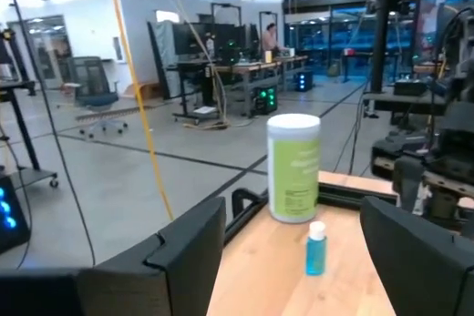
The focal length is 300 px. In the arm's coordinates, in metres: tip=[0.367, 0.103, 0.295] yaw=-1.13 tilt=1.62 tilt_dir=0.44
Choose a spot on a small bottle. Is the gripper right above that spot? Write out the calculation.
Small bottle: at (315, 239)
Where the gripper would land: below the image
Gap right in the image ≈ 0.059 m
Gap up in the image ≈ 0.297 m
Image right, in the arm's axes = (cos(yaw), sin(yaw)) = (cos(-1.13), sin(-1.13)) = (0.427, -0.904)
Image up, in the arm's axes = (-sin(yaw), cos(yaw)) = (0.904, 0.427)
Move = gap right × image right + gap up × image up = 0.059 × (0.427, -0.904) + 0.297 × (0.904, 0.427) = (0.294, 0.073) m
Goal = tip + move = (0.367, 0.103) + (0.294, 0.073) = (0.661, 0.176) m
Length of the move = √(0.294² + 0.073²) = 0.303 m
Lined up (within 0.02 m)? 0.303 ≥ 0.02, so no
